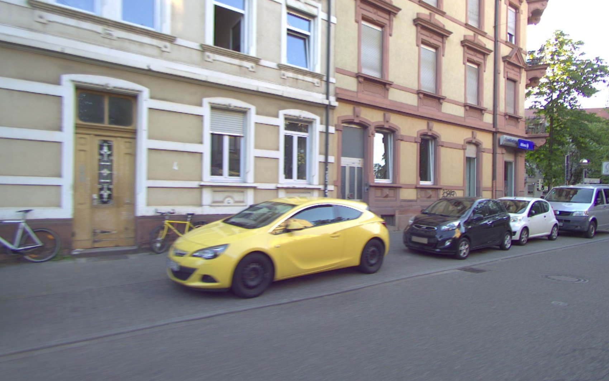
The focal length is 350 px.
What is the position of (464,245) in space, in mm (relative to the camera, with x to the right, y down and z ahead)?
(3984, 1321, 8702)

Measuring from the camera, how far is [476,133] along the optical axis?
17130 millimetres

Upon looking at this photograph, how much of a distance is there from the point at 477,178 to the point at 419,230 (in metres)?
10.2

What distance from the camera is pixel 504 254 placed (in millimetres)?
8807

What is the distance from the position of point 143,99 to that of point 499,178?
1686 cm

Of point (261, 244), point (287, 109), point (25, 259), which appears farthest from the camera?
point (287, 109)

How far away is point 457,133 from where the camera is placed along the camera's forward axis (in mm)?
16281

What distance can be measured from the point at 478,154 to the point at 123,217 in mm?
15700

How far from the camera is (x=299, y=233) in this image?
19.5ft

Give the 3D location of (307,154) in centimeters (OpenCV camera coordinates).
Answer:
(9, -114, 1177)

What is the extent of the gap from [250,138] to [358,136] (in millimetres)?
4770

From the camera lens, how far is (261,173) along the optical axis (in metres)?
10.6

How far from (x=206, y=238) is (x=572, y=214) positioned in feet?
45.3

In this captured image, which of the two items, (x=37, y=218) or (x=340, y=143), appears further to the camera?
(x=340, y=143)

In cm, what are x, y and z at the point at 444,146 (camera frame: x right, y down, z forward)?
(632, -190, 1573)

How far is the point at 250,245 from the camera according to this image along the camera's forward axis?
5.32 meters

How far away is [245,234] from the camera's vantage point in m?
5.40

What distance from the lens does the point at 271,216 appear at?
227 inches

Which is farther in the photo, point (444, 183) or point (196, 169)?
point (444, 183)

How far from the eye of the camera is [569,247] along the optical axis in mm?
9894

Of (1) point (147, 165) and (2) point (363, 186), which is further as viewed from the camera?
(2) point (363, 186)

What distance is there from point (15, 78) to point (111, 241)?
3.85m

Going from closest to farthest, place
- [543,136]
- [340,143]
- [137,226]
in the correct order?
[137,226], [340,143], [543,136]
